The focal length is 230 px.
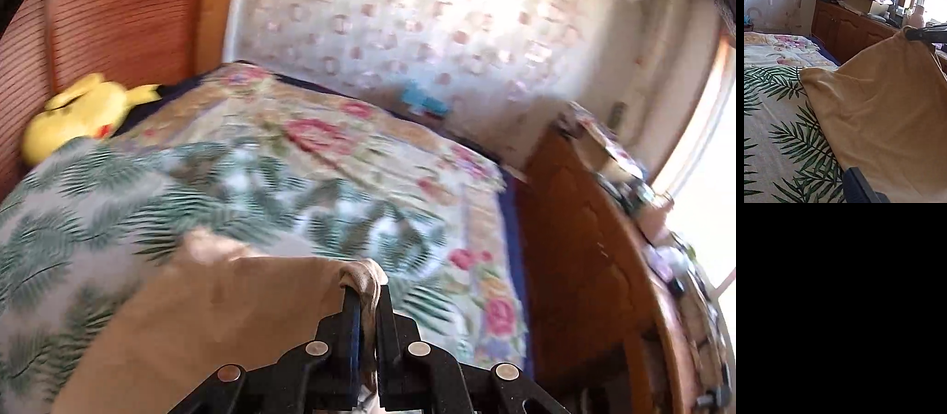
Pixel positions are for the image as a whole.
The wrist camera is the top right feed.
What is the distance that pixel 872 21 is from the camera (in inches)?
67.59

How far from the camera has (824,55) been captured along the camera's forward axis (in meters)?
1.43

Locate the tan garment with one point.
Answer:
(888,106)

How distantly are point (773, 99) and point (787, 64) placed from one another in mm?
830

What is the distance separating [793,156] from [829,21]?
6.651 feet

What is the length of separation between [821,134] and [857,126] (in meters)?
0.05

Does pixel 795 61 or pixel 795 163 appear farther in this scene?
pixel 795 61

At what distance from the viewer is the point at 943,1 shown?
1691 mm

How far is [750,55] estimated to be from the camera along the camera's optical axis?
1080mm

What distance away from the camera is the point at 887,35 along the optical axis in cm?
162.6

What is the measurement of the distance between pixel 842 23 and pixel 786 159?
74.22 inches

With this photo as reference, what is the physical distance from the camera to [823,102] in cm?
31.6

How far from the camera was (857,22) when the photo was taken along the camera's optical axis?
183.0cm

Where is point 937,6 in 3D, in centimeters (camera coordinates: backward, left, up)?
(-174.9, -84.5, 79.2)

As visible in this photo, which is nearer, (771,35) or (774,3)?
(771,35)

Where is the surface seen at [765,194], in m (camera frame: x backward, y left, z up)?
(-0.176, 0.065, -0.080)

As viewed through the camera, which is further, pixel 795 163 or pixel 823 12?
pixel 823 12

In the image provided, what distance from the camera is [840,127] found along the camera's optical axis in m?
0.28
